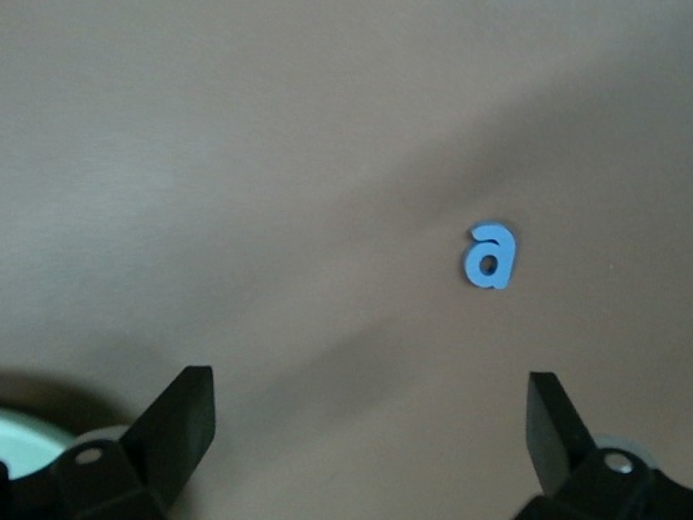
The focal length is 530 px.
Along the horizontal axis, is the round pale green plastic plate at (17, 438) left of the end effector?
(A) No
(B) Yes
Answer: B
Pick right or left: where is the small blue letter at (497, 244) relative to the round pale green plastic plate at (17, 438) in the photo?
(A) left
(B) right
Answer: B
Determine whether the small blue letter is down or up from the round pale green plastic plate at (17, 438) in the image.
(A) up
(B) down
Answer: A
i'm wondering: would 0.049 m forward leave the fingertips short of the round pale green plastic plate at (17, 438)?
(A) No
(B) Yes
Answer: B
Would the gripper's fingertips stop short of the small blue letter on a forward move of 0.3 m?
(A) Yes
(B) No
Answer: B
